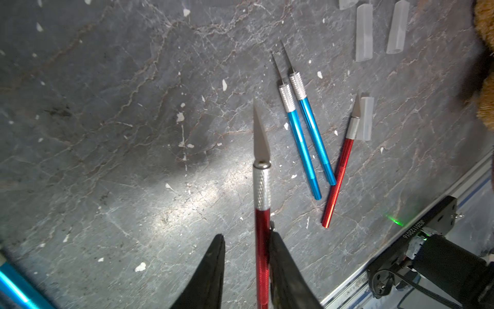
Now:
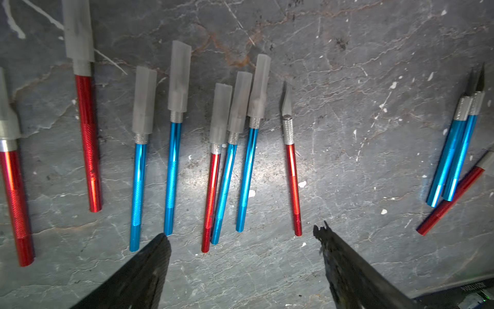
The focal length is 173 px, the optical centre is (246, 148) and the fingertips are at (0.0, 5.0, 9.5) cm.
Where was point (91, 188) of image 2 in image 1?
out of view
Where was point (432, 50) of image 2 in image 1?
[204, 58]
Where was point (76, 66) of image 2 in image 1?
out of view
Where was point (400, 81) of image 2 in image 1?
[186, 109]
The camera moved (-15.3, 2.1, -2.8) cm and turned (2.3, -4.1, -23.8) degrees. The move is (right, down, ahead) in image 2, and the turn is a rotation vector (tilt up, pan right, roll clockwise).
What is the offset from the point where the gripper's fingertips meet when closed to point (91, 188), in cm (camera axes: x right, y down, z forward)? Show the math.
Match in image 1: out of view, so can't triangulate
Depth ≈ 12.6 cm
Right of the camera = (x − centre x) × depth / focal length = (91 − 246) × 12.6 / 173 = -11.3 cm
Down from the camera = (y − centre y) × depth / focal length = (188 − 148) × 12.6 / 173 = 2.9 cm
Offset = (right, down, depth) − fingertips = (-11.3, 2.9, 12.6) − (0.0, 5.0, 9.5) = (-11.3, -2.1, 3.1) cm
Would the fingertips close on that exact spot? no
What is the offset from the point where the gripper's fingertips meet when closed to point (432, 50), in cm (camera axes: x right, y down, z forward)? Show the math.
Match in image 1: (204, 58)
Lens distortion: small
Corrected for the turn = (204, 58) rotated by (-2.3, 4.1, 23.8) degrees = (254, 61)
Shift in x = 254 − 432 = -178 px
Pixels from centre = 254 − 246 = 8 px
Depth = (focal length × move right − pixels from centre × move ahead) / shift = (173 × (-15.3) − 8 × (-2.8)) / (-178) = (-2646.9 − (-22.4)) / (-178) = -2624.5 / (-178) = 14.7 cm
Right of the camera ≈ 15.9 cm
Down from the camera ≈ -7.7 cm
Offset = (right, down, depth) − fingertips = (15.9, -7.7, 14.7) − (0.0, 5.0, 9.5) = (15.9, -12.7, 5.2) cm
Would the fingertips close on that exact spot? no
